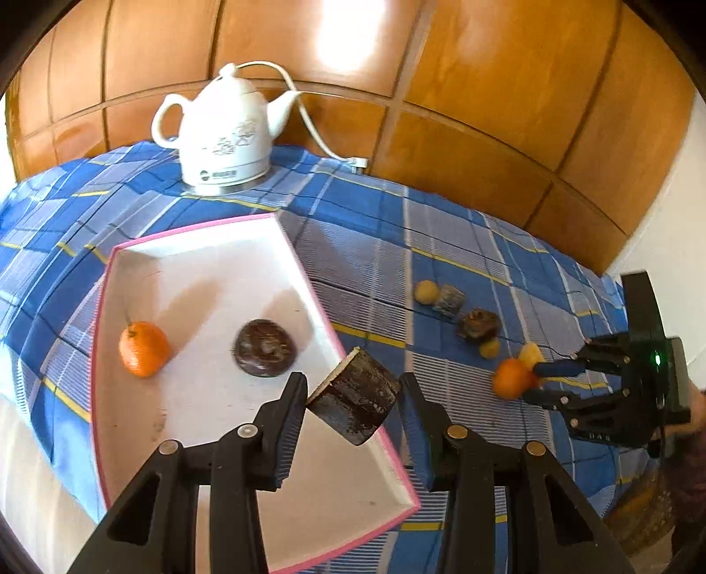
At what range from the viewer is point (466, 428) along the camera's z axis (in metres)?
0.077

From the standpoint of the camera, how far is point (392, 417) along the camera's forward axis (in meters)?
0.194

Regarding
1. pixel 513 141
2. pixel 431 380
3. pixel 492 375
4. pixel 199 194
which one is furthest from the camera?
pixel 513 141

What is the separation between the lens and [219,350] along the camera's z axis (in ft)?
0.635

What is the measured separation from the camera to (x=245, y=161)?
32.5 cm

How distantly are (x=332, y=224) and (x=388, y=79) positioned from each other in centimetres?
31.7

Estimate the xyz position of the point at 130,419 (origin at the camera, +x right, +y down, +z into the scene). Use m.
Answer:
(-0.162, 0.081, 0.137)

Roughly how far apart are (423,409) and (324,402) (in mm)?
38

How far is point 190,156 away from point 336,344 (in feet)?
1.113

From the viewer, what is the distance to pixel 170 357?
0.178m

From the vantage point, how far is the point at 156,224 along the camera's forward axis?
27.6 centimetres

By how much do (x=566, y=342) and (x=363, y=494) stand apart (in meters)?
0.365

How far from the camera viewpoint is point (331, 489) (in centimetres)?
14.9

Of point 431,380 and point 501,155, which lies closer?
point 431,380

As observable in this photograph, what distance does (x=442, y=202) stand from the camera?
0.474 m

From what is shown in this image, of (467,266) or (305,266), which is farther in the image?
(467,266)

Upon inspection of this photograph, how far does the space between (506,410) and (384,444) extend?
0.487 feet

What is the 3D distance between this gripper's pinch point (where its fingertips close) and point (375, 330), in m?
0.119

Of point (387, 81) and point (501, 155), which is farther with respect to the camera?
point (501, 155)

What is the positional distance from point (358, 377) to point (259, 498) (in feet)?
0.378

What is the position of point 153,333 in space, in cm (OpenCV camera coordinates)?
(-14.0, 1.8, 15.6)

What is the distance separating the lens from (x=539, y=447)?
0.200 ft

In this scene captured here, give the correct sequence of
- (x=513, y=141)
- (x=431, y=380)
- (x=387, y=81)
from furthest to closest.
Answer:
(x=513, y=141) → (x=387, y=81) → (x=431, y=380)

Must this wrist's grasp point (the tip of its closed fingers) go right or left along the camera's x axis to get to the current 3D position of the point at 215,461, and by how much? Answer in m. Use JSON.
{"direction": "left", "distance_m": 0.037}

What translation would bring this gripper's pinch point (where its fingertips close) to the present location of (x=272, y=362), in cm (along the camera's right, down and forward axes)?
(-5.3, 0.2, 4.5)

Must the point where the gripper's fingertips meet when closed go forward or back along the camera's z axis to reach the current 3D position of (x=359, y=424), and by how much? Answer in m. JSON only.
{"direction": "back", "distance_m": 0.028}

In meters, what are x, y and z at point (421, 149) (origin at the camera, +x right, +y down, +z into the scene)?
(0.139, -0.312, 0.454)
